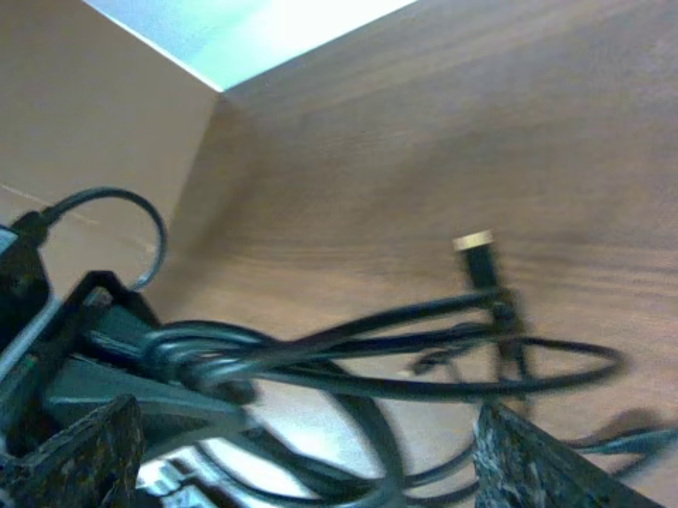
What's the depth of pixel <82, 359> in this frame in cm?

~19.3 cm

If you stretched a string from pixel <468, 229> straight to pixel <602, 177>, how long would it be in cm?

~12.6 cm

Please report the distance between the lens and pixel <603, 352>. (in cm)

~35.3 cm

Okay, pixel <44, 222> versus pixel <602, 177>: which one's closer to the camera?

Pixel <44, 222>

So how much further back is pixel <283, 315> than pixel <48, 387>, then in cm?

~45.0 cm

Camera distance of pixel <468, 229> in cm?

~47.5 cm

